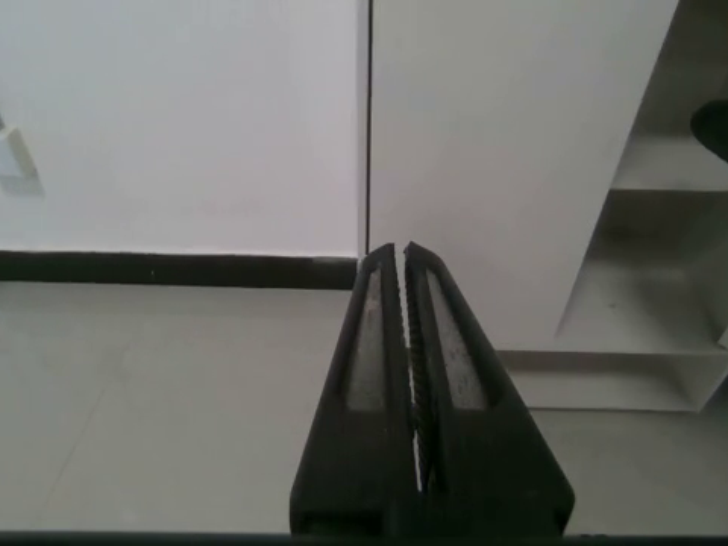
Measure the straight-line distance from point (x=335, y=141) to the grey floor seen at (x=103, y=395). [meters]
0.493 meters

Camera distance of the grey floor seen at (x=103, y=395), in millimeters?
702 millimeters

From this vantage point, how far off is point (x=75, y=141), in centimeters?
71.4 centimeters

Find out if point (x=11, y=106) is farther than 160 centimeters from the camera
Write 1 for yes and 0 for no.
0

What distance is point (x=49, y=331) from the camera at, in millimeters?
784 millimeters

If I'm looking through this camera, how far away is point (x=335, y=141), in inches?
27.8 inches

